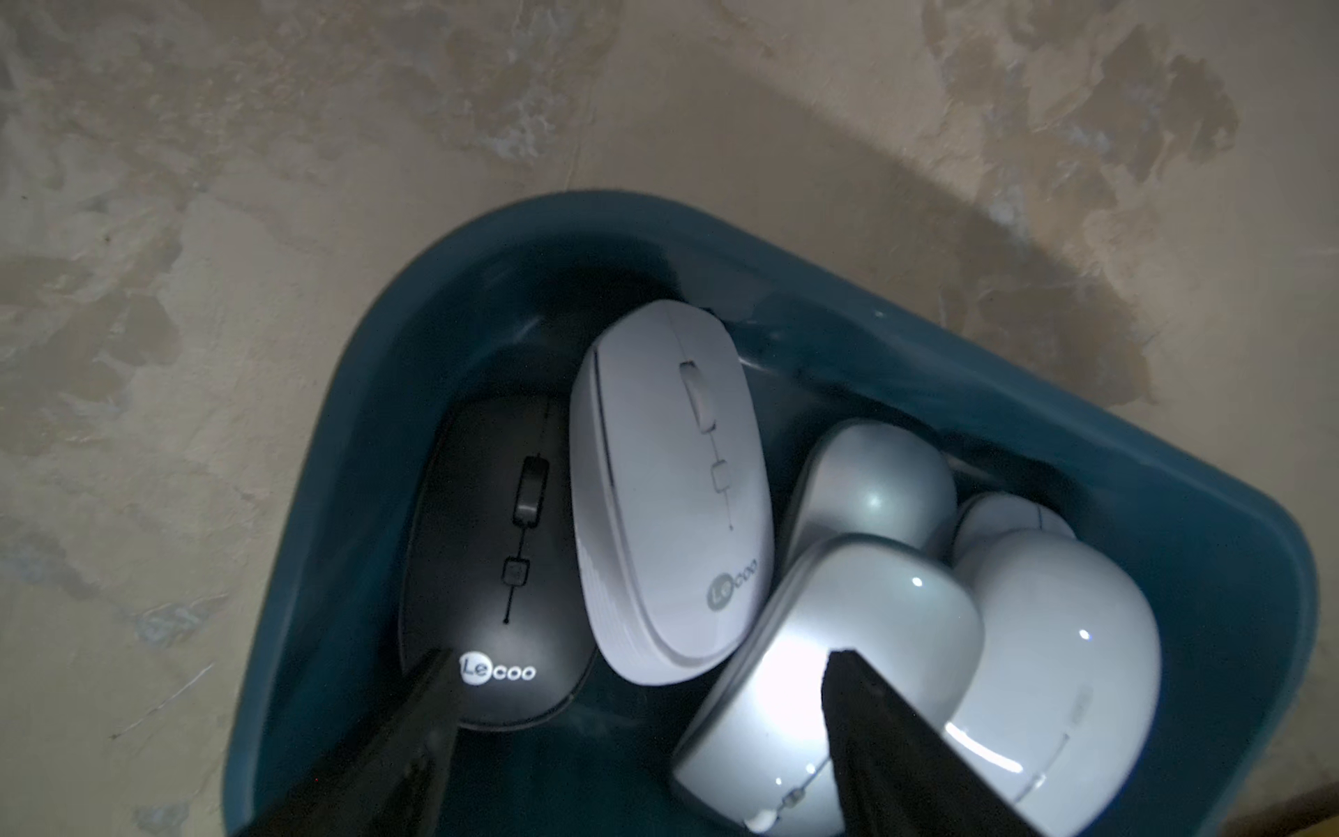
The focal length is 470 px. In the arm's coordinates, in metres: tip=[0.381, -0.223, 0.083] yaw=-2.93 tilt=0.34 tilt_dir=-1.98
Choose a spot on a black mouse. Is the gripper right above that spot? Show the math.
Black mouse: at (490, 600)
Spot straight below the gripper: (638, 637)
Offset right in the image ≈ -0.034 m
Offset up in the image ≈ -0.002 m
Image right, in the arm's axes = (cos(yaw), sin(yaw)) = (cos(-2.93), sin(-2.93)) = (-0.978, -0.210)
Image up, in the arm's axes = (-sin(yaw), cos(yaw)) = (0.210, -0.978)
Move = offset right × image right + offset up × image up = -0.034 × (-0.978, -0.210) + (-0.002) × (0.210, -0.978) = (0.033, 0.009) m
Target = tip + move = (0.381, -0.223) + (0.033, 0.009) = (0.414, -0.214) m
Distance to move = √(0.033² + 0.009²) = 0.034 m
Lined up (within 0.02 m)? 0.034 ≥ 0.02, so no
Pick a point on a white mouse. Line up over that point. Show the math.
White mouse: at (671, 501)
Spot straight below the gripper: (638, 637)
Offset right in the image ≈ 0.009 m
Offset up in the image ≈ 0.027 m
Image right, in the arm's axes = (cos(yaw), sin(yaw)) = (cos(-2.93), sin(-2.93)) = (-0.978, -0.210)
Image up, in the arm's axes = (-sin(yaw), cos(yaw)) = (0.210, -0.978)
Move = offset right × image right + offset up × image up = 0.009 × (-0.978, -0.210) + 0.027 × (0.210, -0.978) = (-0.003, -0.028) m
Target = tip + move = (0.381, -0.223) + (-0.003, -0.028) = (0.378, -0.251) m
Distance to move = √((-0.003)² + (-0.028)²) = 0.028 m
Already lined up (within 0.02 m)? 0.028 ≥ 0.02, so no
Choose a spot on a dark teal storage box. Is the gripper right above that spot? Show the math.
Dark teal storage box: at (555, 786)
Spot straight below the gripper: (638, 637)
Offset right in the image ≈ -0.021 m
Offset up in the image ≈ -0.072 m
Image right, in the arm's axes = (cos(yaw), sin(yaw)) = (cos(-2.93), sin(-2.93)) = (-0.978, -0.210)
Image up, in the arm's axes = (-sin(yaw), cos(yaw)) = (0.210, -0.978)
Move = offset right × image right + offset up × image up = -0.021 × (-0.978, -0.210) + (-0.072) × (0.210, -0.978) = (0.005, 0.075) m
Target = tip + move = (0.381, -0.223) + (0.005, 0.075) = (0.386, -0.148) m
Distance to move = √(0.005² + 0.075²) = 0.075 m
Lined up (within 0.02 m)? 0.075 ≥ 0.02, so no
